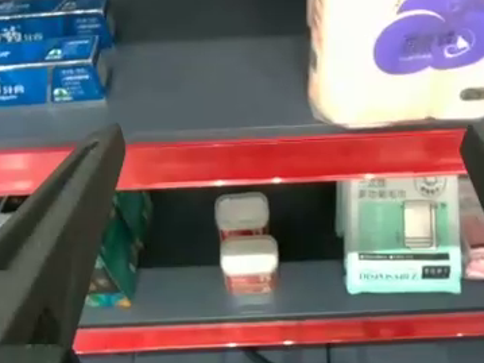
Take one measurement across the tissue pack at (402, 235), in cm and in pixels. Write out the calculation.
Physical span ≈ 17.7 cm
Edge pixels: (344, 239), (458, 233)
Apparent span = √((458 − 344)² + (239 − 233)²) = 114 px
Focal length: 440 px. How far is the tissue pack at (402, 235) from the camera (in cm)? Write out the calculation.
Distance = focal length × physical span / apparent span = 440 × 17.7 / 114 = 68.3 cm
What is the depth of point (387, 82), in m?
0.330
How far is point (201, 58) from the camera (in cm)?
42.7
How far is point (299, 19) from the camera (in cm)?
47.2
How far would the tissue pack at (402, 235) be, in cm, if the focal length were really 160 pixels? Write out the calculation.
Distance = focal length × physical span / apparent span = 160 × 17.7 / 114 = 24.8 cm
